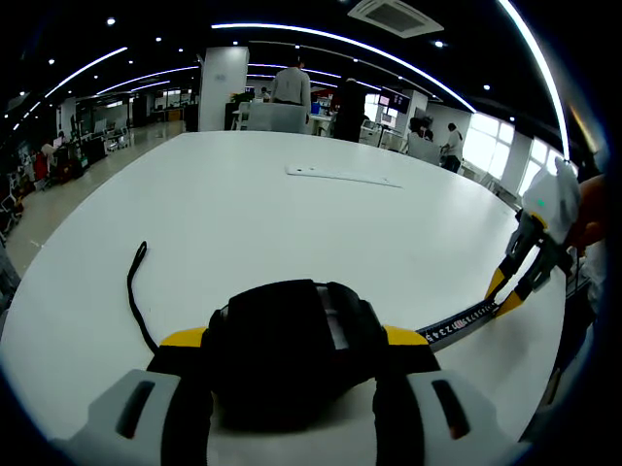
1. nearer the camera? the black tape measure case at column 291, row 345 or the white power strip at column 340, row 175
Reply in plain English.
The black tape measure case is nearer the lens.
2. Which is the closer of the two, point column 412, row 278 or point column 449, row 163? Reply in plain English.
Closer: point column 412, row 278
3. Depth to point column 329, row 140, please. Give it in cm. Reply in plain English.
Maybe 90.4 cm.
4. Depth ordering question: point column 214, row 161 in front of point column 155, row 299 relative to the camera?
no
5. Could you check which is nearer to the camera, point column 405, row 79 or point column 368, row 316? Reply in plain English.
Point column 368, row 316 is nearer.
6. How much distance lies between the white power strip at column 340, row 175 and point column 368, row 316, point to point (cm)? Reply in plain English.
Just about 41.7 cm.
